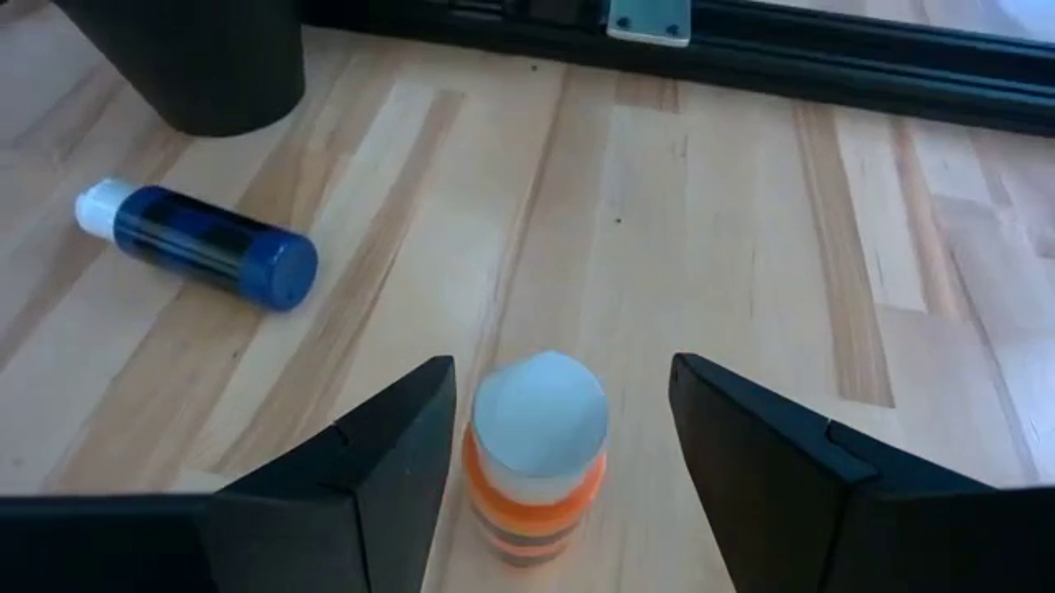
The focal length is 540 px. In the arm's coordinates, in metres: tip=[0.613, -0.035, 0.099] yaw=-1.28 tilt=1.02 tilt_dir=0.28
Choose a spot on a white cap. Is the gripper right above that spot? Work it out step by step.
White cap: at (101, 200)
Going straight down, the gripper lands at: (578, 384)
Gap right in the picture ≈ -0.188 m
Gap up in the picture ≈ 0.115 m
Picture right, in the arm's axes = (cos(yaw), sin(yaw)) = (cos(-1.28), sin(-1.28)) = (0.287, -0.958)
Picture up, in the arm's axes = (-sin(yaw), cos(yaw)) = (0.958, 0.287)
Move = gap right · picture right + gap up · picture up = -0.188 · (0.287, -0.958) + 0.115 · (0.958, 0.287) = (0.056, 0.213) m
Goal = tip + move = (0.613, -0.035) + (0.056, 0.213) = (0.669, 0.178) m
Distance to move = √(0.056² + 0.213²) = 0.220 m
Lined up (within 0.02 m)? 0.220 ≥ 0.02, so no
